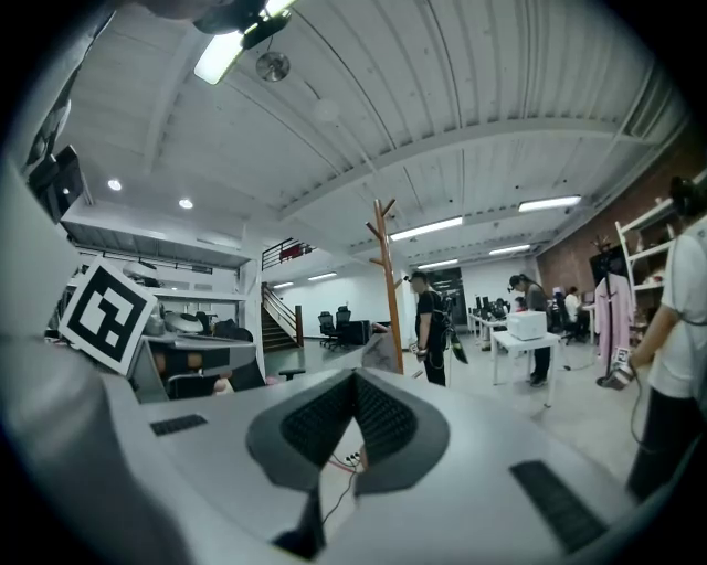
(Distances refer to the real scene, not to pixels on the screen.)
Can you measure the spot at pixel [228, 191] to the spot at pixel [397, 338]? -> 2.52 m
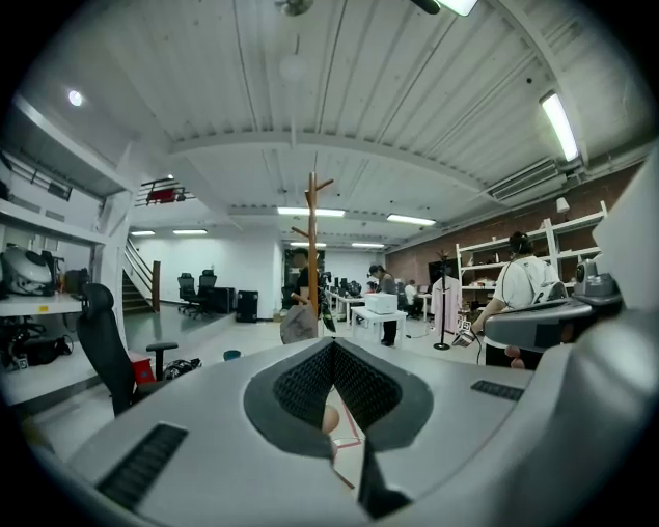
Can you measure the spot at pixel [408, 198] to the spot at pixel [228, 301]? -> 4.83 m
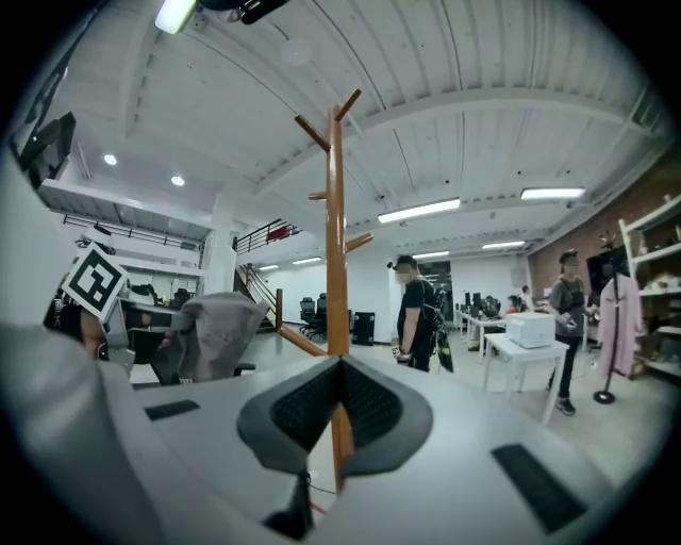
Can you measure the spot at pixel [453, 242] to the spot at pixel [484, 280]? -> 1.65 m
